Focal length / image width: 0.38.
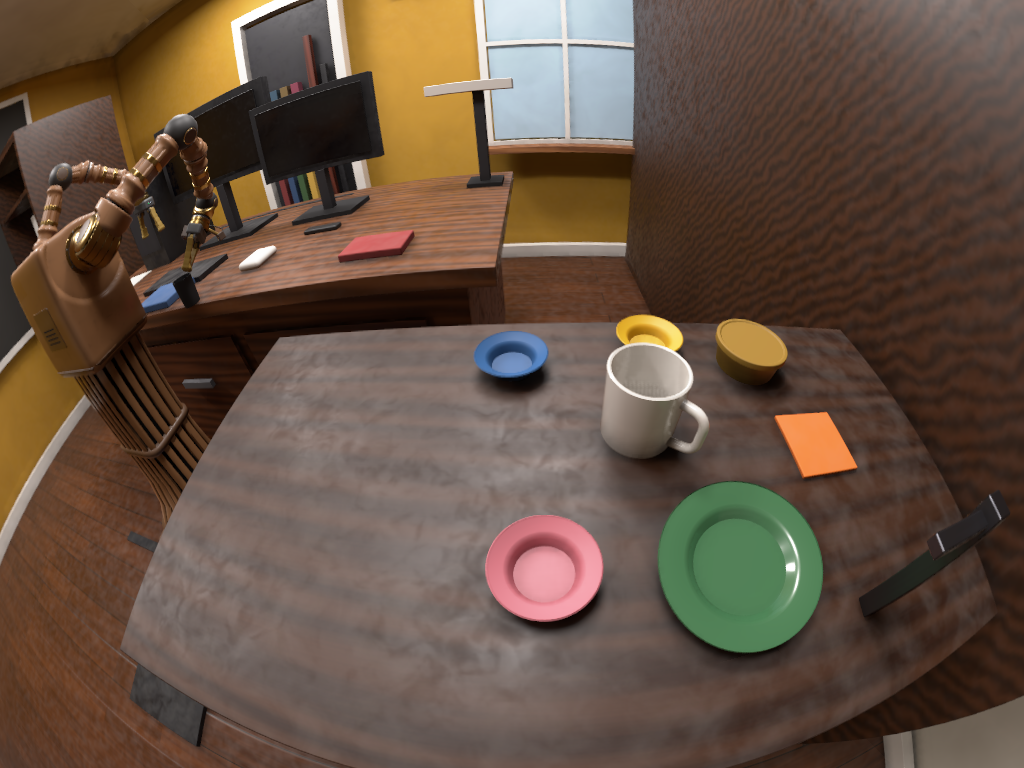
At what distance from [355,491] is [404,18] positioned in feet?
9.07

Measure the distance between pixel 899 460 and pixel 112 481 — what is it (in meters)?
2.98

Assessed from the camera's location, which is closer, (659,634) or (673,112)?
(659,634)

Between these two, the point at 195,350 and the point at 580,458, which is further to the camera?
the point at 195,350

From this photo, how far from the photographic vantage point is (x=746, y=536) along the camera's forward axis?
0.32 meters

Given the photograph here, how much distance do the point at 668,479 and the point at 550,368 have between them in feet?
0.73

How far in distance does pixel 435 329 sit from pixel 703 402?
1.378 feet

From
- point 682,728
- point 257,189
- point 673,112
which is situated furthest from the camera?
point 257,189

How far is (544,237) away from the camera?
2.70 metres

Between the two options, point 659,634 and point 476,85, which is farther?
point 476,85

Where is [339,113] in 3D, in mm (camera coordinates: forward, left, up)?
(1066, 622, 976)

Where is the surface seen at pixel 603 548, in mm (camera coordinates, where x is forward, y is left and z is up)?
(334, -86, -154)

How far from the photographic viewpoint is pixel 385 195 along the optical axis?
4.730 feet

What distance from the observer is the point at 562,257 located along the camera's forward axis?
8.732 feet

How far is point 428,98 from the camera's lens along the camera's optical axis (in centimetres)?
201.5

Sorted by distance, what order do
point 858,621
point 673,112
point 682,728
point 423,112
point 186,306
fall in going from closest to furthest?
point 682,728, point 858,621, point 186,306, point 673,112, point 423,112

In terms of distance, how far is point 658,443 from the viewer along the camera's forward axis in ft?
1.27

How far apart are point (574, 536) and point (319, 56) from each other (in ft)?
9.63

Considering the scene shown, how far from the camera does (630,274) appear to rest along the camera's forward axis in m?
2.43

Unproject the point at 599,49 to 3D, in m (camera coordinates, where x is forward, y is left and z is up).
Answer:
(1.696, -0.531, 2.030)

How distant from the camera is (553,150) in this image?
2055 millimetres

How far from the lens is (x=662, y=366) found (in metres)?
0.41

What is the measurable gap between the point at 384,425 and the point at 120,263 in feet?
3.02
